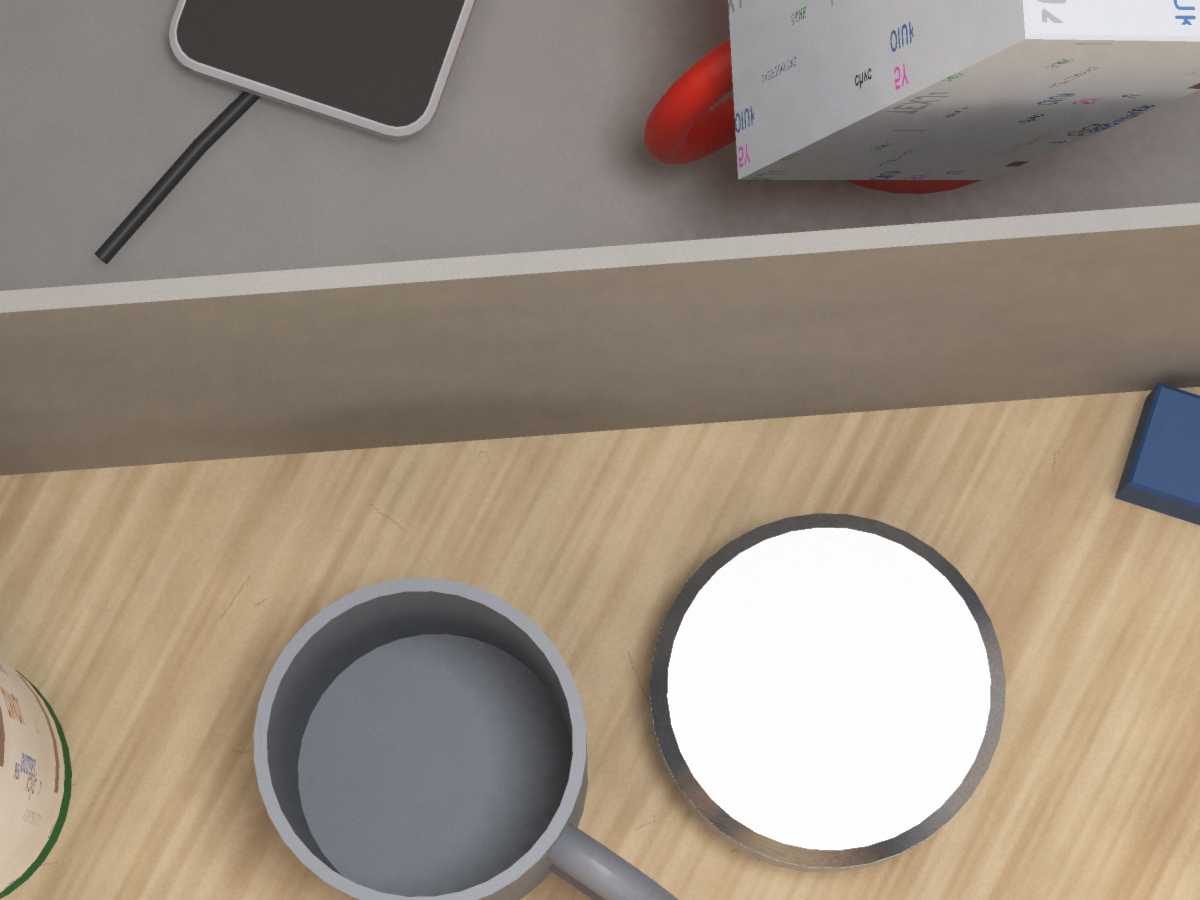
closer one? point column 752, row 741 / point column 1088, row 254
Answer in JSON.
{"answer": "point column 1088, row 254"}
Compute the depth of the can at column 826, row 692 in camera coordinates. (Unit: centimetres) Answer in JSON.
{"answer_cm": 101.3}
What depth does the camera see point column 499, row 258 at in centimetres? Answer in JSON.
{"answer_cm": 84.0}
